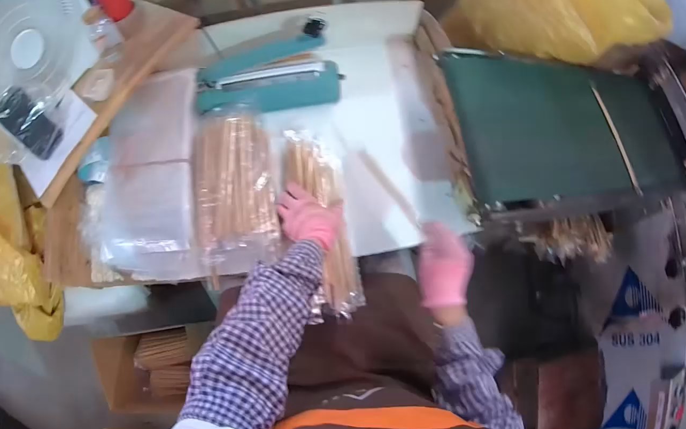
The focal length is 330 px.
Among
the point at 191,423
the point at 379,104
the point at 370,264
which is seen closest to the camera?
the point at 191,423

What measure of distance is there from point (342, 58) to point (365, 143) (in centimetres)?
24.9

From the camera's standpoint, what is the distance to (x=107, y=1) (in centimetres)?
47.2

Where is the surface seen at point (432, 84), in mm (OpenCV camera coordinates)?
(210, -298, 705)

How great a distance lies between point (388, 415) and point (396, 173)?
461mm

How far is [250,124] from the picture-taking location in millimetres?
614

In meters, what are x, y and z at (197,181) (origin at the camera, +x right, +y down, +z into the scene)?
(-0.281, -0.058, 0.592)

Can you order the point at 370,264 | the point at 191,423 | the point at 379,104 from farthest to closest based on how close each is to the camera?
the point at 379,104
the point at 370,264
the point at 191,423

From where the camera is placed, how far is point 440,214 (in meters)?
0.61

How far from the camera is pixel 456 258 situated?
42.1cm

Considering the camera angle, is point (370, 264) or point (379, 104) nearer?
point (370, 264)

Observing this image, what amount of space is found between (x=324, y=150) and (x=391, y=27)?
34.7 cm

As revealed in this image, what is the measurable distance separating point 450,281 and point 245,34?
2.130 feet

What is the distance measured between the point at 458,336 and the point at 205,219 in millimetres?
468

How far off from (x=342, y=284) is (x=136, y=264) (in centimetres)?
41.7

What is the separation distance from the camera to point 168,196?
1.900 ft

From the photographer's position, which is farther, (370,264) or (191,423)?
(370,264)

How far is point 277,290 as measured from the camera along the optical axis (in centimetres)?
37.9

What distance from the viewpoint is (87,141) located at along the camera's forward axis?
19.48 inches

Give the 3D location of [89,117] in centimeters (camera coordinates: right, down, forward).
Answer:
(-50.7, -17.4, 49.2)

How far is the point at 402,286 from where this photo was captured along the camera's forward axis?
599mm

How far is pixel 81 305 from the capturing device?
0.76 meters
